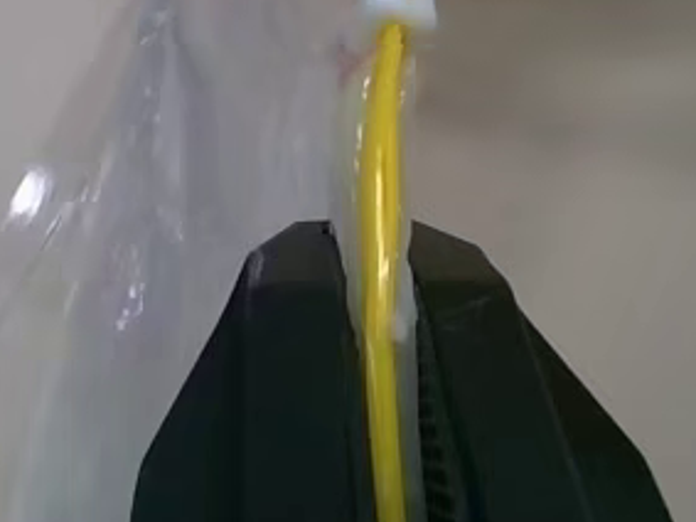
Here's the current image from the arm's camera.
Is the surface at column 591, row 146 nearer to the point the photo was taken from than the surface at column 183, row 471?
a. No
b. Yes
a
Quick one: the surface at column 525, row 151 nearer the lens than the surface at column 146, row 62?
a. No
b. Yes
b
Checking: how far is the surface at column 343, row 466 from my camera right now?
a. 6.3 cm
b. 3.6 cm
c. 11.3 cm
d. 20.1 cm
a
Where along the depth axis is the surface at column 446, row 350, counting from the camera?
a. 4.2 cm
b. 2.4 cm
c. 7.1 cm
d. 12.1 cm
c
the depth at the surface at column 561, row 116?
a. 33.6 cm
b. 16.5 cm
b
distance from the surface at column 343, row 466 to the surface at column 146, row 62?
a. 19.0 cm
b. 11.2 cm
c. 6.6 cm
a
